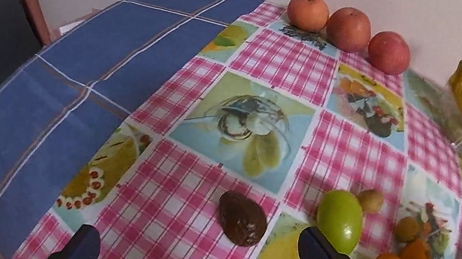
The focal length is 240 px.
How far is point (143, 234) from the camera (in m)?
0.179
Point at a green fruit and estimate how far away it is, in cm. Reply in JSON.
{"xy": [339, 215], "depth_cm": 14.7}
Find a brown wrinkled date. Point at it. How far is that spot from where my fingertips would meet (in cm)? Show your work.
Where the fingertips would meet: at (196, 218), depth ≈ 13.1 cm
Brown wrinkled date: at (241, 216), depth ≈ 15.4 cm
Forward = object depth - fingertip depth = 15.4 - 13.1 = 2.3 cm
Right of the fingertips ≈ 3.0 cm
Down from the fingertips ≈ 0.6 cm
Distance = sqrt(forward^2 + right^2 + down^2) = sqrt(2.3^2 + 3.0^2 + 0.6^2) = 3.8 cm
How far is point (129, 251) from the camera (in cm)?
17.1
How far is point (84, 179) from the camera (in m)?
0.205
